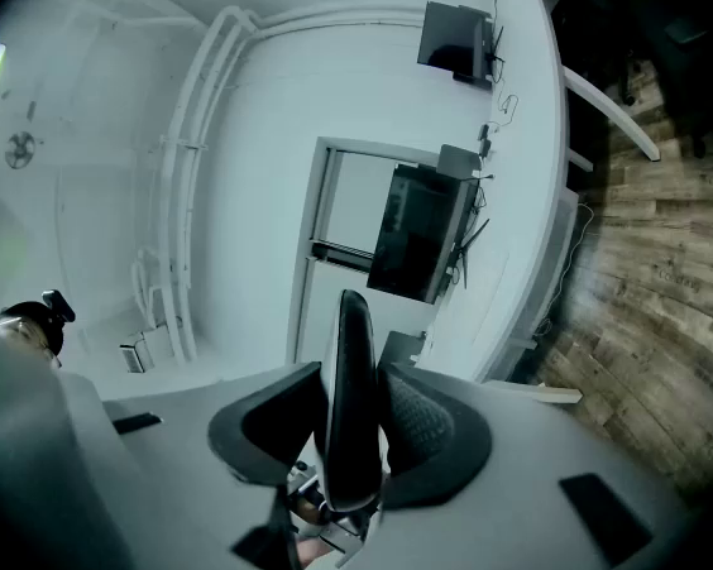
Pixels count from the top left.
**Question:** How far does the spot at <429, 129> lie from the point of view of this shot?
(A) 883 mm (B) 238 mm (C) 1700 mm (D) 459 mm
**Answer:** (A)

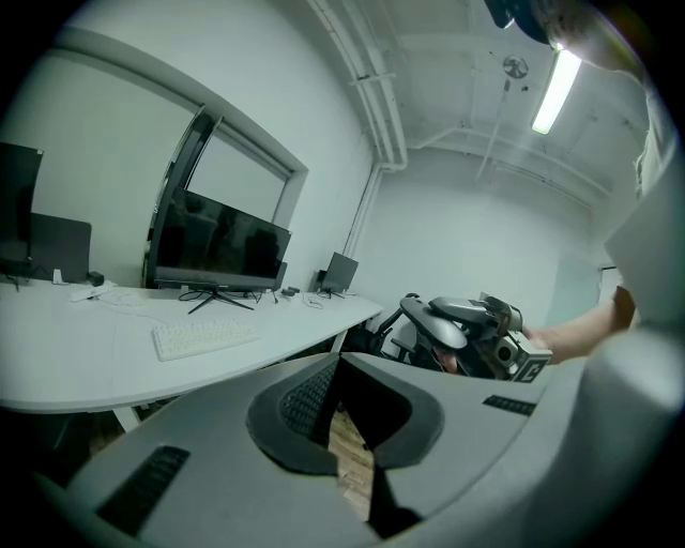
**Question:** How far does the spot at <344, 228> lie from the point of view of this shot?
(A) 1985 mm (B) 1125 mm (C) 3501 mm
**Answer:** (A)

